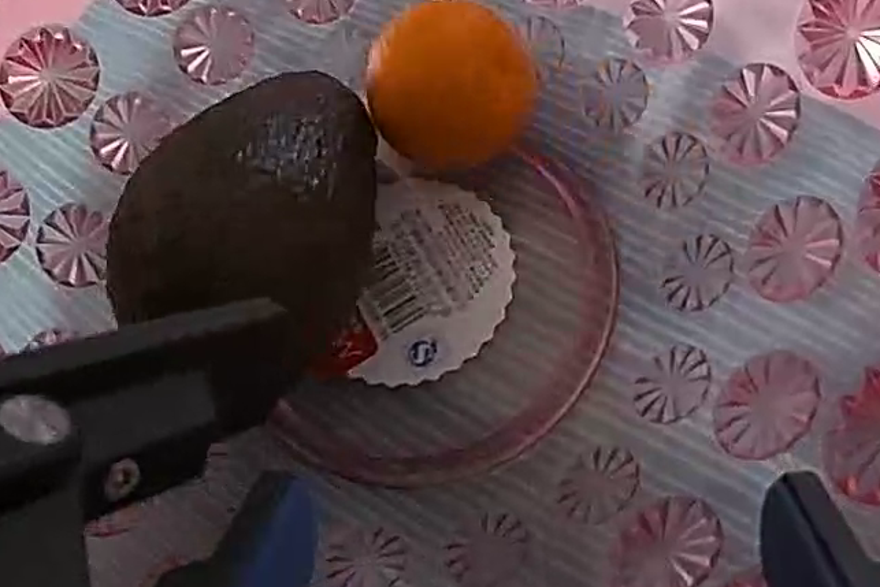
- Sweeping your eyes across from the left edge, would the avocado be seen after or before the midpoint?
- before
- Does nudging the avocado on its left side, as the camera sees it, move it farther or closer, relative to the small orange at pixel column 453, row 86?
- closer
